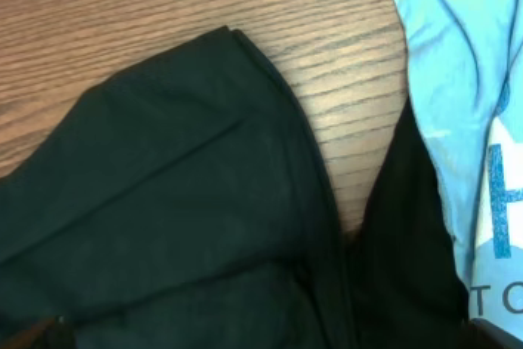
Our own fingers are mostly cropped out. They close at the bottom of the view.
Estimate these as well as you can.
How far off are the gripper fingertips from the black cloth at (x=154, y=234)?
21.7 centimetres.
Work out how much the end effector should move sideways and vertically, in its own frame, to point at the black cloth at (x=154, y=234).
6.9 centimetres left and 9.2 centimetres down.
